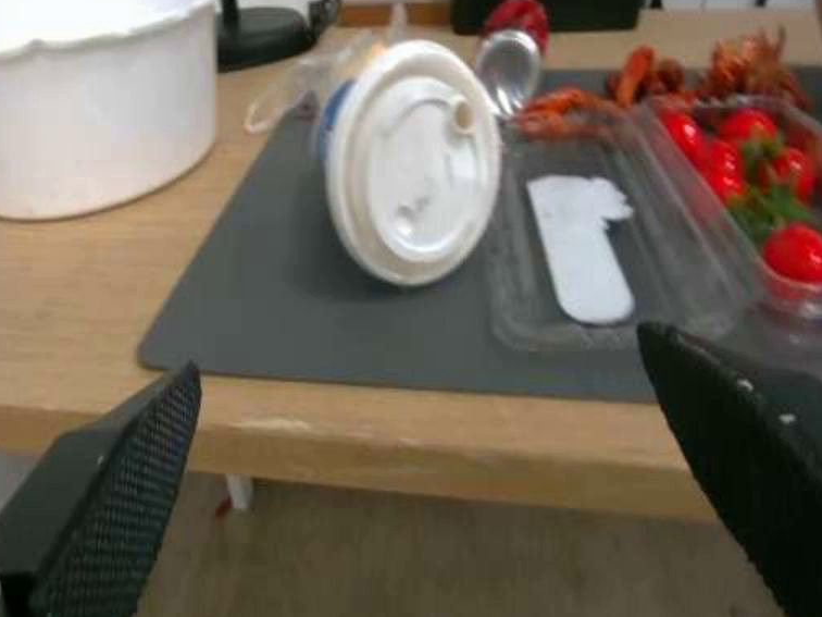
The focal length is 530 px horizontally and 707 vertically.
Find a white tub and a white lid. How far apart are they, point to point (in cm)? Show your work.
White tub: pixel (62, 91), depth: about 32.1 cm
White lid: pixel (413, 148), depth: about 24.9 cm
Gap in the image plane: about 21.3 cm
Depth gap = 32.1 - 24.9 = 7.2 cm
Straight-line distance = sqrt(gap in the image plane^2 + depth gap^2) = sqrt(21.3^2 + 7.2^2) = 22.5 cm
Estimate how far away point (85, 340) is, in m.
0.273
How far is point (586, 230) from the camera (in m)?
0.299
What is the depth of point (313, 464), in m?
0.223
